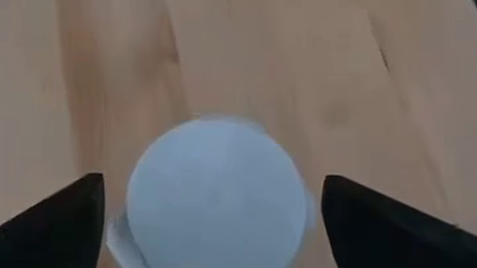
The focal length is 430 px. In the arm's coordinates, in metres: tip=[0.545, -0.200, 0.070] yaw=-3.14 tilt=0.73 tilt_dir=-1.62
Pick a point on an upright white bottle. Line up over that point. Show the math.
Upright white bottle: pixel (217, 211)
Going straight down, the gripper lands at: (222, 198)
Error right in the picture ≈ -0.004 m
Error up in the picture ≈ -0.007 m
Picture right, in the arm's axes = (cos(yaw), sin(yaw)) = (cos(-3.14), sin(-3.14)) = (-1.000, -0.002)
Picture up, in the arm's axes = (-sin(yaw), cos(yaw)) = (0.002, -1.000)
Move = error right × picture right + error up × picture up = -0.004 × (-1.000, -0.002) + (-0.007) × (0.002, -1.000) = (0.004, 0.007) m
New position = tip + move = (0.545, -0.200) + (0.004, 0.007) = (0.549, -0.193) m
Length of the move = √(0.004² + 0.007²) = 0.008 m
Already lined up (within 0.02 m)? 0.008 < 0.02, so yes
